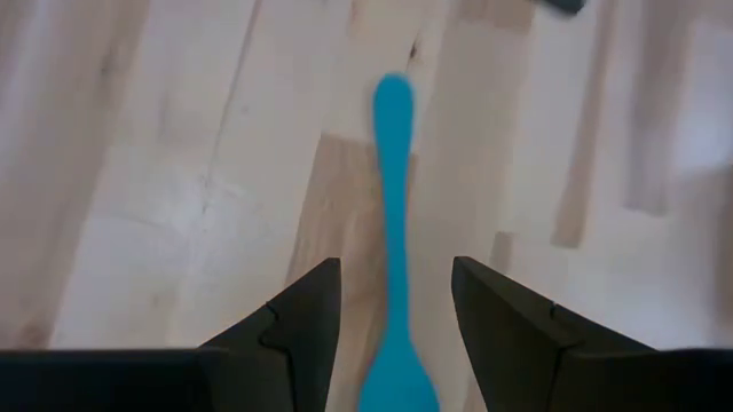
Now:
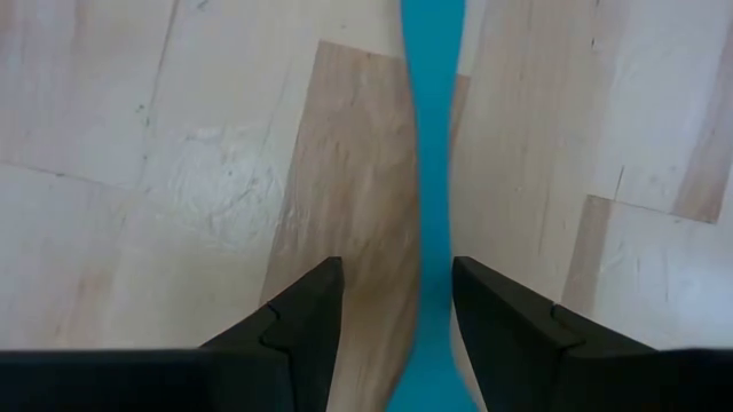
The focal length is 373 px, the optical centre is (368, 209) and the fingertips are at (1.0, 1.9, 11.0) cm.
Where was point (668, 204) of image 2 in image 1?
[548, 237]
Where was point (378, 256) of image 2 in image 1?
[359, 276]
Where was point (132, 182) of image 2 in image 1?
[192, 225]
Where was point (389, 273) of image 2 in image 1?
[366, 287]
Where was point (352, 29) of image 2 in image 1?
[342, 124]
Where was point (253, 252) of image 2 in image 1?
[274, 273]
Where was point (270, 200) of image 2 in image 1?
[287, 238]
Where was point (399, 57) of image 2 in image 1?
[371, 142]
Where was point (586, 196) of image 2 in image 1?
[497, 232]
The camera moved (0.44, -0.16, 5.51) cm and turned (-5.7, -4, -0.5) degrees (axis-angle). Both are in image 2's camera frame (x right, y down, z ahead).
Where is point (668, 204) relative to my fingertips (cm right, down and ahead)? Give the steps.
In image 1: (548, 237)
Lens distortion: small
With the camera's turn undone = (548, 237) rotated by (5.7, 4, 0.5) degrees = (581, 202)
Disparity in x = 581 - 668 = -87 px
Pixels from centre = 581 - 368 = 213 px
Depth = (focal length · move right - pixels from centre · move ahead) / disparity = (373 · 0.44 - 213 · 5.51) / (-87) = (164.12 - 1173.63) / (-87) = -1009.51 / (-87) = 11.6 cm
Right of the camera ≈ 9.5 cm
Down from the camera ≈ -0.2 cm
Offset = (right, down, depth) - fingertips = (9.5, -0.2, 11.6) - (1.0, 1.9, 11.0) = (8.5, -2.1, 0.6) cm
Between the fingers? no
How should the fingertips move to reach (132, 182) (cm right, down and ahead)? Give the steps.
In image 1: (192, 225)
Lens distortion: small
With the camera's turn undone = (192, 225) rotated by (5.7, 4, 0.5) degrees = (223, 187)
Disparity in x = 223 - 132 = 91 px
Pixels from centre = 223 - 368 = -145 px
Depth = (focal length · move right - pixels from centre · move ahead) / disparity = (373 · 0.44 - (-145) · 5.51) / 91 = (164.12 - (-798.95)) / 91 = 963.07 / 91 = 10.6 cm
Right of the camera = (x - centre x) · depth / focal length = (132 - 368) · 10.6 / 373 = -6.7 cm
Down from the camera = (y - centre y) · depth / focal length = (182 - 209) · 10.6 / 373 = -0.8 cm
Offset = (right, down, depth) - fingertips = (-6.7, -0.8, 10.6) - (1.0, 1.9, 11.0) = (-7.7, -2.7, -0.4) cm
Between the fingers? no
